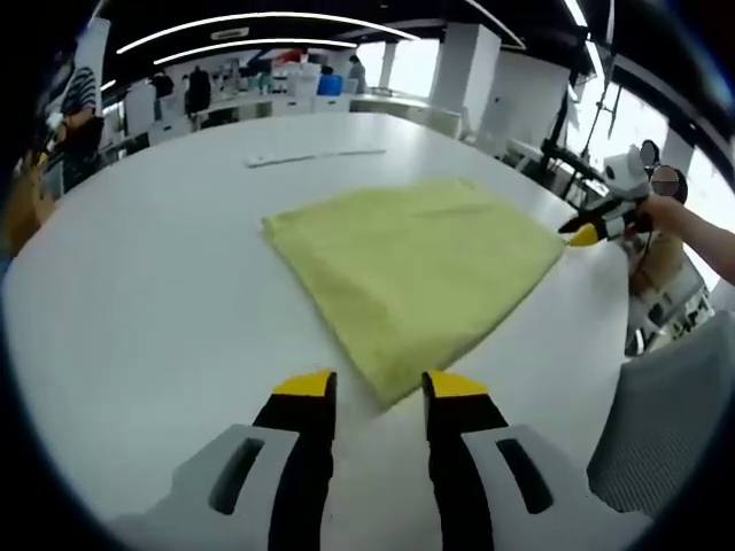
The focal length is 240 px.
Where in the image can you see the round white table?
(149, 321)

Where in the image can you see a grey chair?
(678,425)

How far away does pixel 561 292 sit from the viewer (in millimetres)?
234

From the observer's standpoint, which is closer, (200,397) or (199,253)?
(200,397)

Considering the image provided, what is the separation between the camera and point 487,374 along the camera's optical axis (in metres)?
0.15

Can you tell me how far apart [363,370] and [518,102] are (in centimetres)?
475.5

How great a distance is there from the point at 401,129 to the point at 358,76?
335.2 cm

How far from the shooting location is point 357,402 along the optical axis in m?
0.13

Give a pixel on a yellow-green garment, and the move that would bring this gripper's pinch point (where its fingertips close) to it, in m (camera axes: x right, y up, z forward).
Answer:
(414, 264), offset (0.037, 0.057, 0.102)

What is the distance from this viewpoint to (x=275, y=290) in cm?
18.5

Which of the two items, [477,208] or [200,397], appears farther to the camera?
[477,208]

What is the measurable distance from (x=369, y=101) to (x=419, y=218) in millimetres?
2533

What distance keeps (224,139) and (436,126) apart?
293.9 cm

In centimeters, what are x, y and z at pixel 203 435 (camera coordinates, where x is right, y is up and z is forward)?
(-10.6, -10.0, 9.4)

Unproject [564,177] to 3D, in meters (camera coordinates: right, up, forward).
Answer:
(1.502, 0.761, 1.418)

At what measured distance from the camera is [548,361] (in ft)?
0.54

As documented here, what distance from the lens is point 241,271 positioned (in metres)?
0.19

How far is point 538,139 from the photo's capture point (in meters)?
2.98

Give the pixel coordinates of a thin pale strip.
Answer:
(310, 157)

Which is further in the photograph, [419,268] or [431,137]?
[431,137]

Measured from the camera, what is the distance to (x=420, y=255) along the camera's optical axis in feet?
0.78
